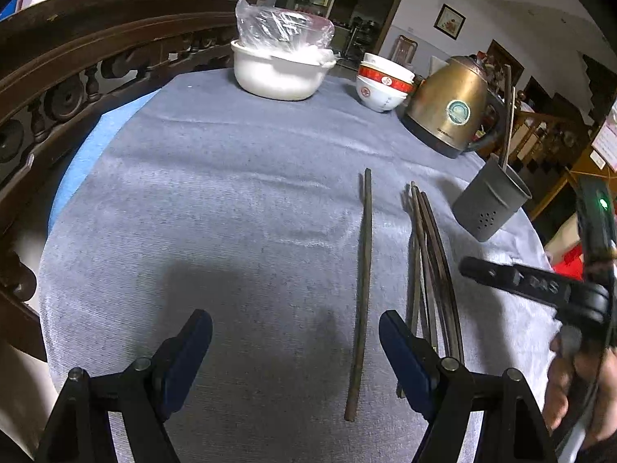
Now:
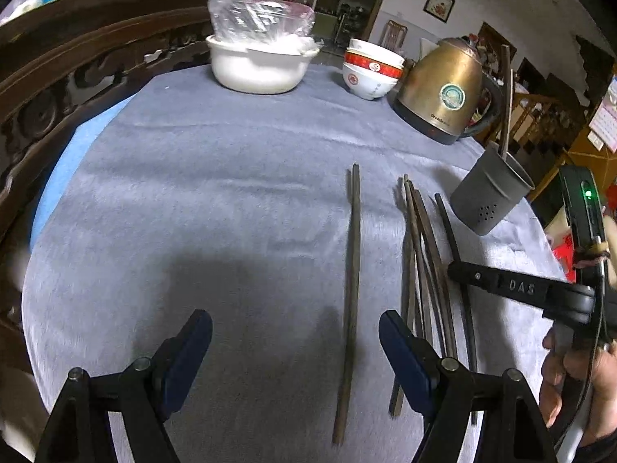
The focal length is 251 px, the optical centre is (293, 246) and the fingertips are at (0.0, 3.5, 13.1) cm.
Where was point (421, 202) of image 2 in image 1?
[426, 205]
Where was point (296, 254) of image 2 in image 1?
[314, 244]
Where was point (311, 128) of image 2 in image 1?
[326, 135]
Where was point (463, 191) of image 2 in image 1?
[465, 200]
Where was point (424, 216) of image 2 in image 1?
[429, 218]
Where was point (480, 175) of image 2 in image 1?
[481, 185]
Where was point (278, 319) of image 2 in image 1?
[288, 310]
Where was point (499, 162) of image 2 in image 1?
[499, 172]
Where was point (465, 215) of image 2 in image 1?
[466, 222]
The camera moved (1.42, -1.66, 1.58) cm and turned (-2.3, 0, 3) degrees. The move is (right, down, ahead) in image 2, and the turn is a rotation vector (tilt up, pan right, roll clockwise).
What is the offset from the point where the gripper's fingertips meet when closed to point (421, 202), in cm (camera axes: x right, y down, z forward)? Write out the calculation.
Same point in image 1: (426, 205)
Lens distortion: too large to triangulate
Estimated depth ≈ 24.1 cm
Right of the camera ≈ 13.7 cm
Down from the camera ≈ -4.7 cm
From the fingertips = (right, down, depth) - fingertips = (13.7, -4.7, 24.1) - (0.0, 3.5, 13.1) = (13.7, -8.2, 11.0) cm
Between the fingers? no
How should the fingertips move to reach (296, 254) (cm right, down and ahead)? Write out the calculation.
Same point in image 1: (314, 244)
Lens distortion: small
Without the rotation = (314, 244) rotated by (2.3, 0, -3) degrees = (314, 233)
Parallax in y = 233 - 254 = -21 px
Pixels from centre = 233 - 246 = -13 px
Depth = (focal length * move down - pixels from centre * move ahead) / parallax = (251 * (-1.66) - (-13) * 1.58) / (-21) = (-416.66 - (-20.54)) / (-21) = -396.12 / (-21) = 18.9 cm
Right of the camera = (x - centre x) * depth / focal length = (296 - 293) * 18.9 / 251 = 0.2 cm
Down from the camera = (y - centre y) * depth / focal length = (254 - 246) * 18.9 / 251 = 0.6 cm
From the fingertips = (right, down, depth) - fingertips = (0.2, 0.6, 18.9) - (0.0, 3.5, 13.1) = (0.2, -2.9, 5.8) cm
Between the fingers? no
